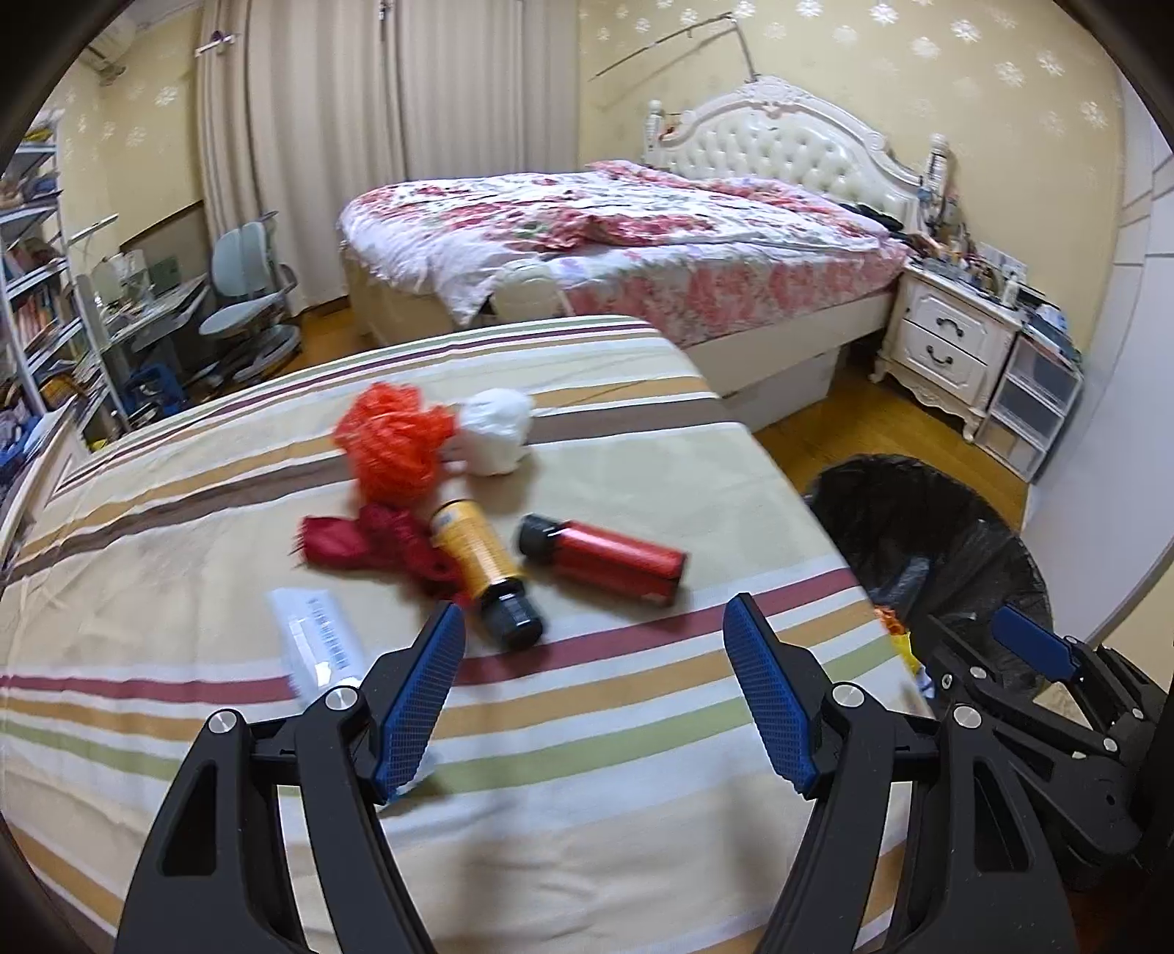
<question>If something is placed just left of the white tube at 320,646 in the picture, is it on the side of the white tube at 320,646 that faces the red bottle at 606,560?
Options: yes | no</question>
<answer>no</answer>
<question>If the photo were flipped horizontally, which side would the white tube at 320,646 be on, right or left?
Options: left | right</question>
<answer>right</answer>
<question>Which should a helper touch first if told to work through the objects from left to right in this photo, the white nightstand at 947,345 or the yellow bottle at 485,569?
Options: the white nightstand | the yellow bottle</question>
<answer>the yellow bottle</answer>
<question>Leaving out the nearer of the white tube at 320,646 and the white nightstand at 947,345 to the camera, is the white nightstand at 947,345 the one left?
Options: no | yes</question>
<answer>yes</answer>
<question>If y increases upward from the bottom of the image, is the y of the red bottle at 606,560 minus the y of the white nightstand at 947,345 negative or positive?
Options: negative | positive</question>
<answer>negative</answer>
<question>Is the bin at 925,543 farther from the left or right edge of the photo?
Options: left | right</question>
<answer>left</answer>
